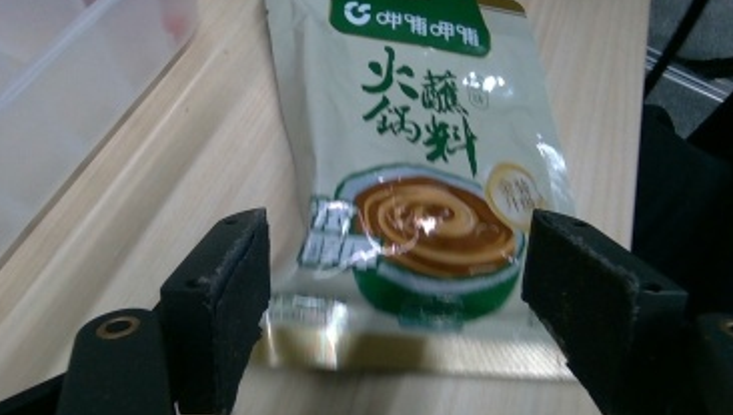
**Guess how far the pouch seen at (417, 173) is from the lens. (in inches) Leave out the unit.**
6.0

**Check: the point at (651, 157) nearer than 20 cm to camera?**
No.

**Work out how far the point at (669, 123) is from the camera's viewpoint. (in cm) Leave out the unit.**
32.1

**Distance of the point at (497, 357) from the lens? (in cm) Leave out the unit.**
14.3

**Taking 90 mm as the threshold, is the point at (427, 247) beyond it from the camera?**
Yes.

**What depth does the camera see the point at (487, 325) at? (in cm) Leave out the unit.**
14.3

